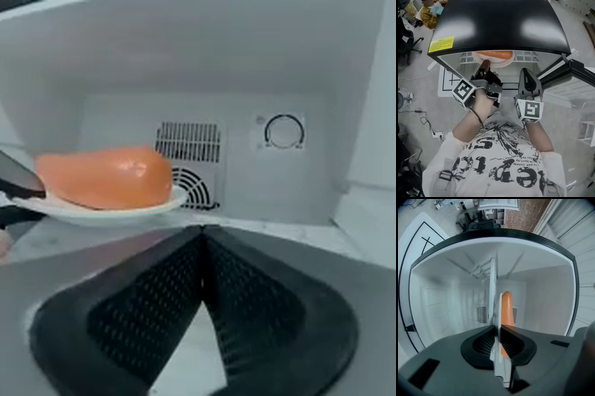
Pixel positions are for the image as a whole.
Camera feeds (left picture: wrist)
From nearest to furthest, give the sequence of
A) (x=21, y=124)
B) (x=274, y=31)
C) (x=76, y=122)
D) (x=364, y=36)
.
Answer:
(x=364, y=36) → (x=274, y=31) → (x=21, y=124) → (x=76, y=122)

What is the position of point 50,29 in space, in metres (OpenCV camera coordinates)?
(-0.125, -0.127, 0.170)

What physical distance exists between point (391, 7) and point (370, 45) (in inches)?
1.41

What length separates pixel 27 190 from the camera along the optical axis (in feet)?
0.542

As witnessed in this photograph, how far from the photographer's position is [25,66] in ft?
0.806

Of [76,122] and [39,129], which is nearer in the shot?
[39,129]

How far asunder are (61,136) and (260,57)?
0.286 metres

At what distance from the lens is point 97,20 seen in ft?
0.505

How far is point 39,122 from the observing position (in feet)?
0.990

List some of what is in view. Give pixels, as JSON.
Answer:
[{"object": "plate", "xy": [115, 216]}]

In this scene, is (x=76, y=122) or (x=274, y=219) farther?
(x=76, y=122)

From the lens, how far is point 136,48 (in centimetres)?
19.9

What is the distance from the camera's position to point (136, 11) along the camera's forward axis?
0.460 ft

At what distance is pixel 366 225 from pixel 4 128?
34.9 centimetres

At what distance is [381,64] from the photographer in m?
0.113

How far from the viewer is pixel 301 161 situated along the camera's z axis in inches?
11.30

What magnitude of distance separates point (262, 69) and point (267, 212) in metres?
0.159

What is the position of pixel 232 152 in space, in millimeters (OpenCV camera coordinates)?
(41, -51, 312)
